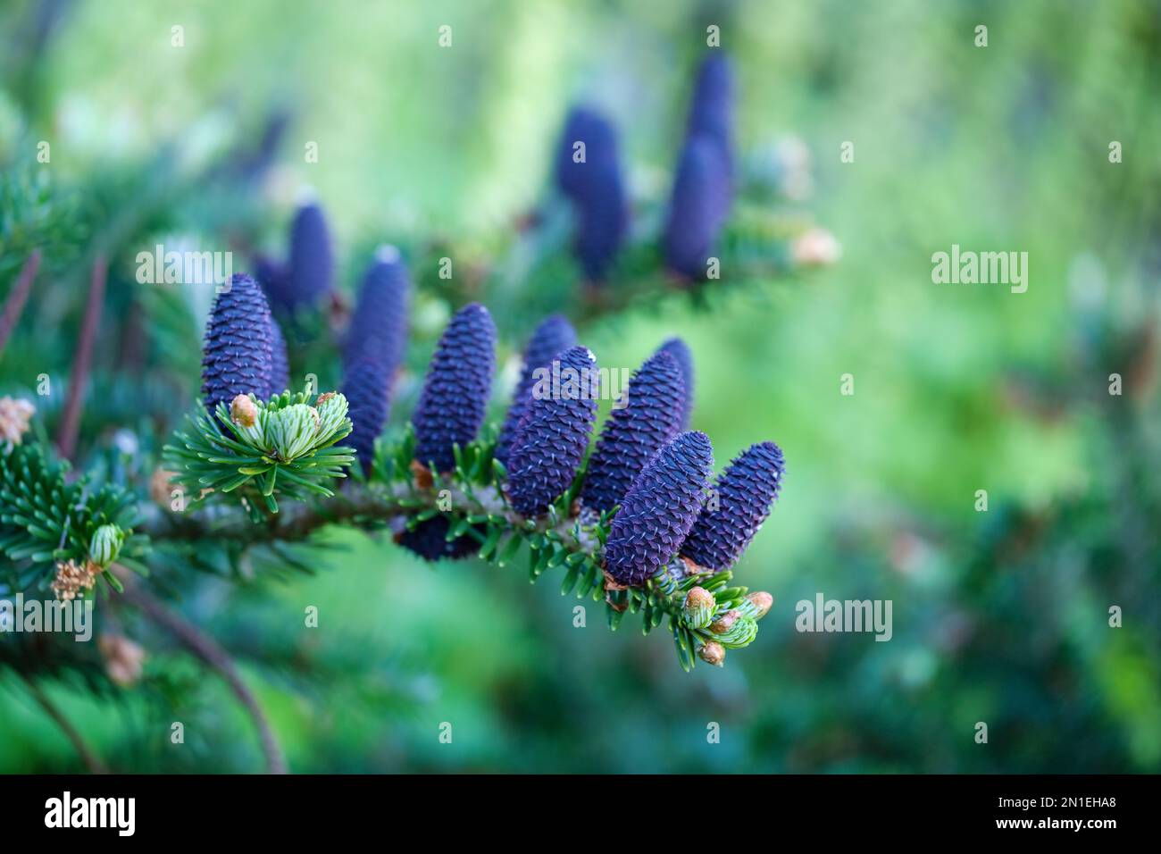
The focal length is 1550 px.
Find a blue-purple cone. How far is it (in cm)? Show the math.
Position in the image: (593, 188)
Endpoints: (581, 107), (603, 277)
Span in the image = sqrt((603 - 581)^2 + (277 - 107)^2) = 171 px
Physical span ≈ 6.0 cm
Distance from the camera = focal length * physical span / span in the image = 1550 * 6.0 / 171 = 54.4 cm
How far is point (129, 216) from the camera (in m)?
0.506
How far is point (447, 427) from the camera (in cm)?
38.5
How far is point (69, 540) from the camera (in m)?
0.374
